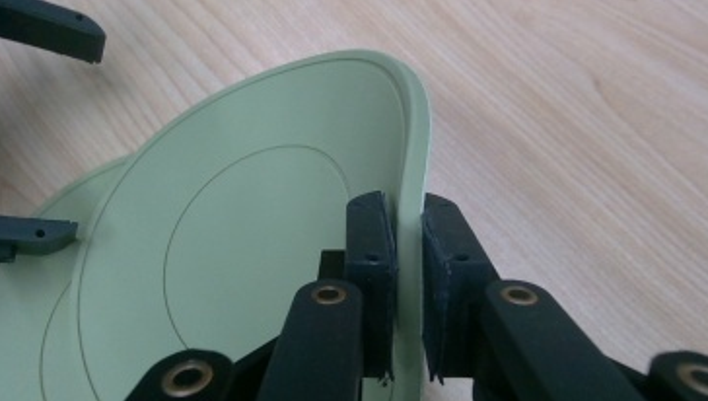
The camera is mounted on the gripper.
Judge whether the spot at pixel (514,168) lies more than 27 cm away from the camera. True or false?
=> false
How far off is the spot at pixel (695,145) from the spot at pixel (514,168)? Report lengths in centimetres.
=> Somewhere around 7.3 cm.
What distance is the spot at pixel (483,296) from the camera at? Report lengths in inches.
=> I'd estimate 2.8 in.
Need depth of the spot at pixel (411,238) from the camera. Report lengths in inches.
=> About 3.6 in from the camera.
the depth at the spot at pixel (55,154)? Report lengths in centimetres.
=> Looks like 20.6 cm.
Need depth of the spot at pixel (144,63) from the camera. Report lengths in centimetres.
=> It's about 21.9 cm away.
